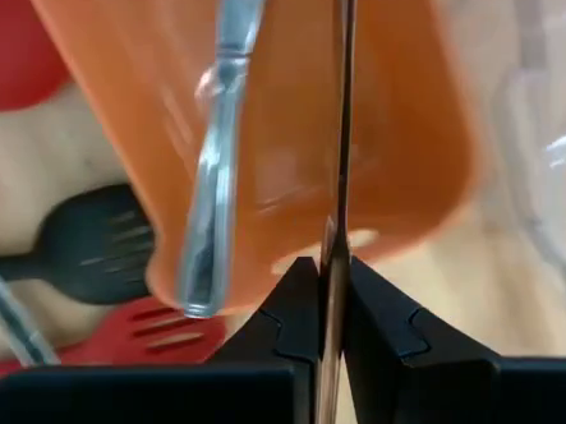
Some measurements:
Do you think the point at column 323, row 294 or the point at column 45, row 127 is closer to the camera? The point at column 323, row 294
how far away is the point at column 303, row 337 from the camera in this shot
[cm] About 6.5cm
Not the pixel distance, the real one: how far is the point at column 323, row 294 from the point at column 303, row 337 in cm? About 2.2cm
nearer the camera? the point at column 311, row 314 or the point at column 141, row 27 The point at column 311, row 314
Roughly how far is the point at column 45, row 127 from the point at column 125, row 9 in the actual scene in cm? About 8.1cm
How far does the camera sit from the point at column 10, row 90 in cm? About 21.6cm
How far is the point at column 10, row 90 away from the point at column 311, row 314 in cm? About 21.9cm
Range to the point at column 125, row 9 in cm? About 21.0cm
